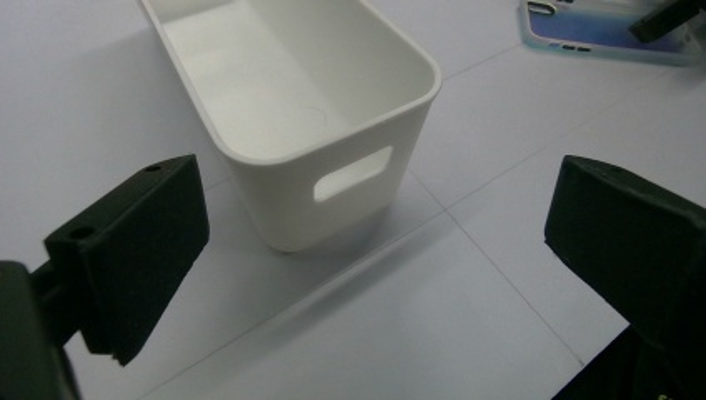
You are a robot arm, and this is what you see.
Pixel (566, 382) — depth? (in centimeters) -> 17.8 centimeters
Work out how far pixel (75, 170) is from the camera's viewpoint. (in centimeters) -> 23.3 centimeters
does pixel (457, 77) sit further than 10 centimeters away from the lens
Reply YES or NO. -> YES
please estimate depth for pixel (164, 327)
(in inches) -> 7.3 inches
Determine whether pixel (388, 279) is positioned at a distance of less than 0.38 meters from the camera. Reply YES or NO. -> YES
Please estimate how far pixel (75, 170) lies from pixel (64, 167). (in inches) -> 0.4 inches
